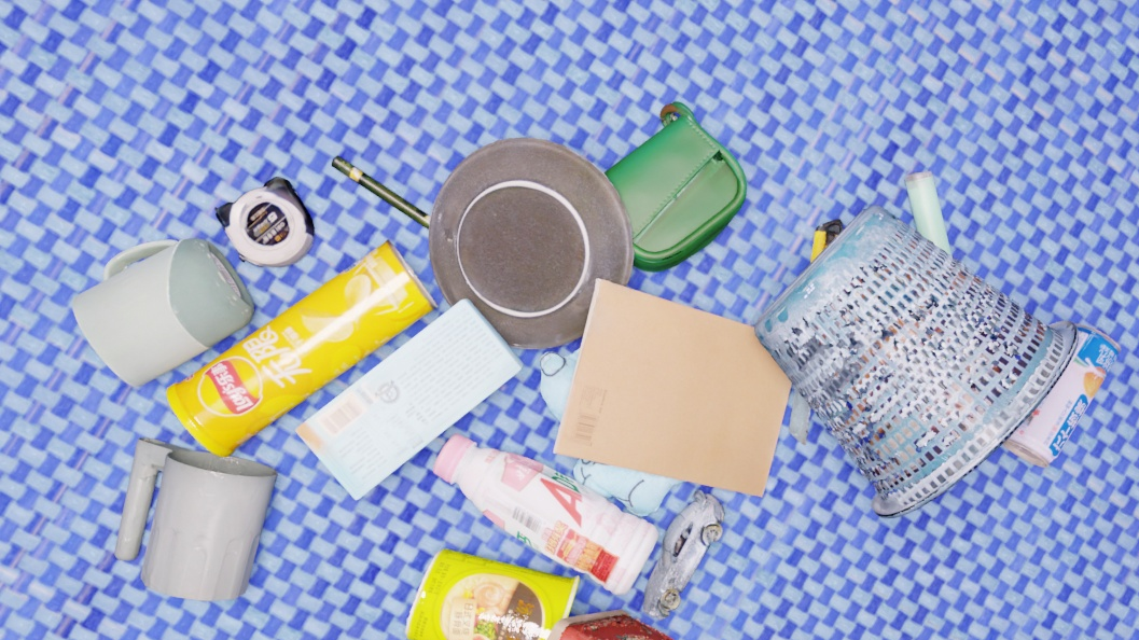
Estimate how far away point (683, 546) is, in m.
0.87
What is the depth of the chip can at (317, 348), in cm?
80.9
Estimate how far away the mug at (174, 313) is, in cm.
78.8
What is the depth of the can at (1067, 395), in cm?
95.3
